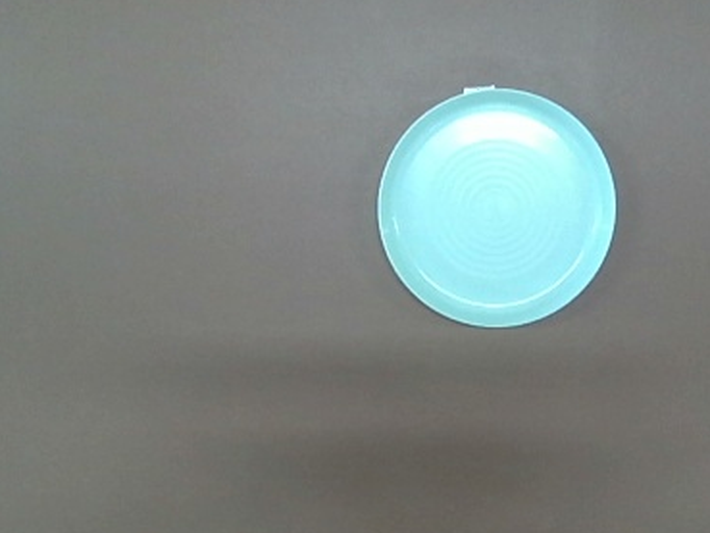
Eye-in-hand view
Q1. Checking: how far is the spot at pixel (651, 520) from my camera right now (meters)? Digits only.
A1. 0.592

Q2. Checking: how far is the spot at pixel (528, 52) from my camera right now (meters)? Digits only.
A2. 0.572

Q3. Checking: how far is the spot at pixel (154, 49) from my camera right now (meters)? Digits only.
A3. 0.605

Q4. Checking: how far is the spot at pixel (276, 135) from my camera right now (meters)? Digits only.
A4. 0.600

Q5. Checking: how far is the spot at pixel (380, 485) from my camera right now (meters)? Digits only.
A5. 0.616

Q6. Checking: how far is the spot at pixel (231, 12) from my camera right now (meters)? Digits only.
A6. 0.595

